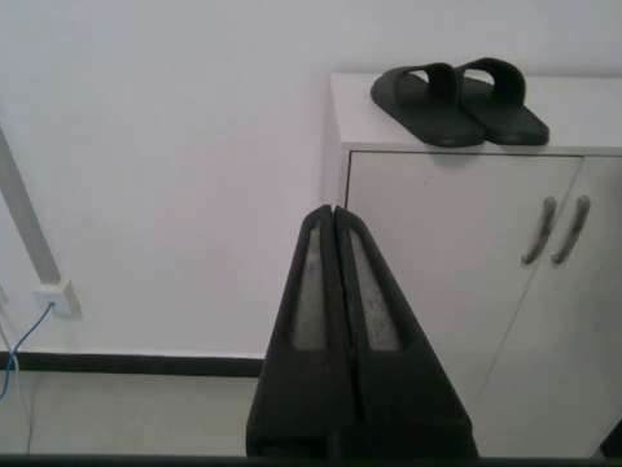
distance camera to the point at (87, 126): 63.9 centimeters
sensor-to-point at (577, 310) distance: 53.8 centimeters
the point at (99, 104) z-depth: 62.3 centimeters
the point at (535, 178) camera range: 42.7 centimeters
